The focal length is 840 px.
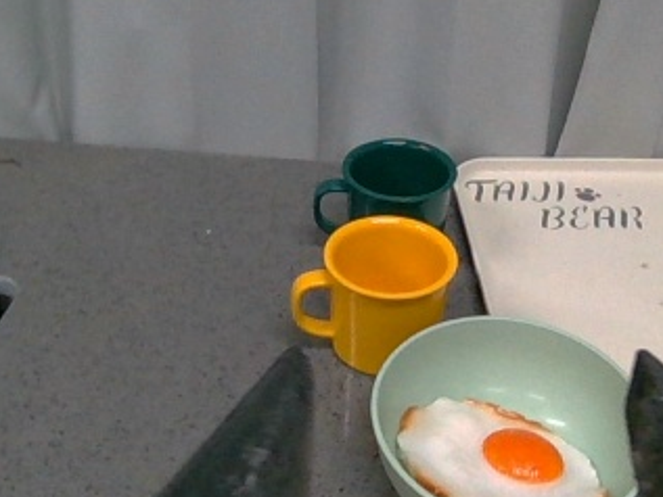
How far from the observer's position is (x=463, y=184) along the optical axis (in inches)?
26.62

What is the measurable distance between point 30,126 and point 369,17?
1.016 feet

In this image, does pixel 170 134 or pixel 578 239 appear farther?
pixel 170 134

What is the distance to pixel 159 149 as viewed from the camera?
0.725 meters

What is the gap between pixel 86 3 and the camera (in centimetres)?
65.6

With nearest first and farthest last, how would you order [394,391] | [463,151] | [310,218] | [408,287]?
[394,391], [408,287], [310,218], [463,151]

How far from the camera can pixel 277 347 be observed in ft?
1.715

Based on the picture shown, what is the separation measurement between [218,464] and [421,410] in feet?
1.226

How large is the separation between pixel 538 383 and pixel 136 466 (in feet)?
0.716

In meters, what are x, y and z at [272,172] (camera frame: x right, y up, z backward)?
(-0.048, 0.064, -0.698)

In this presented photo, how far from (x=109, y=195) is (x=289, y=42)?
0.606ft

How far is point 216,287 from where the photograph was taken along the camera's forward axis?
1.874ft

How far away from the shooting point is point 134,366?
509mm

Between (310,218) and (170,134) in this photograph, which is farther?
(170,134)

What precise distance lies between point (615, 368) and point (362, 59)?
1.129 feet

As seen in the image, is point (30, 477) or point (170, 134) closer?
point (30, 477)

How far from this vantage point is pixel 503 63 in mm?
641

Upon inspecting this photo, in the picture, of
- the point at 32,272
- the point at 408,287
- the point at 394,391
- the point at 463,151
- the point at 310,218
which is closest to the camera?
the point at 394,391

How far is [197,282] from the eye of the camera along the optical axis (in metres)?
0.575

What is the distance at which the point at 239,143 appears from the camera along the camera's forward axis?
713mm

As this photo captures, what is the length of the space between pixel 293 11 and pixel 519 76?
18.2 centimetres

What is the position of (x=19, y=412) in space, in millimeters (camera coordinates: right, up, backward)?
(-174, -92, -480)

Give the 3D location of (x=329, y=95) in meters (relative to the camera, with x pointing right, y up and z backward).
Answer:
(-0.001, 0.127, -0.687)
